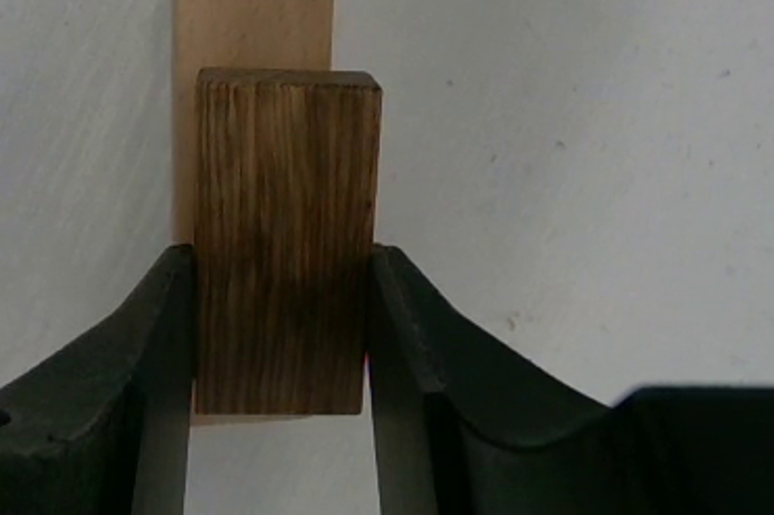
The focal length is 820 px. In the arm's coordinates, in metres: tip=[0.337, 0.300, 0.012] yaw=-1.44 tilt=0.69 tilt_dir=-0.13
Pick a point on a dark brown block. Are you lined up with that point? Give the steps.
Dark brown block: pixel (284, 228)
Going straight down, the gripper lands at: (288, 245)
Offset right in the image ≈ -0.003 m
Offset up in the image ≈ 0.006 m
Image right, in the arm's axes = (cos(yaw), sin(yaw)) = (cos(-1.44), sin(-1.44)) = (0.130, -0.991)
Image up, in the arm's axes = (-sin(yaw), cos(yaw)) = (0.991, 0.130)
Move = offset right * image right + offset up * image up = -0.003 * (0.130, -0.991) + 0.006 * (0.991, 0.130) = (0.006, 0.004) m
New position = tip + move = (0.337, 0.300) + (0.006, 0.004) = (0.343, 0.304) m
Distance to move = sqrt(0.006^2 + 0.004^2) = 0.007 m
Lined up (within 0.02 m)? 0.007 < 0.02, so yes
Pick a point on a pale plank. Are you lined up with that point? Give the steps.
Pale plank: pixel (253, 28)
Going straight down, the gripper lands at: (288, 245)
Offset right in the image ≈ -0.004 m
Offset up in the image ≈ 0.038 m
Image right, in the arm's axes = (cos(yaw), sin(yaw)) = (cos(-1.44), sin(-1.44)) = (0.130, -0.991)
Image up, in the arm's axes = (-sin(yaw), cos(yaw)) = (0.991, 0.130)
Move = offset right * image right + offset up * image up = -0.004 * (0.130, -0.991) + 0.038 * (0.991, 0.130) = (0.037, 0.009) m
New position = tip + move = (0.337, 0.300) + (0.037, 0.009) = (0.374, 0.309) m
Distance to move = sqrt(0.037^2 + 0.009^2) = 0.038 m
Lined up (within 0.02 m)? 0.038 >= 0.02, so no
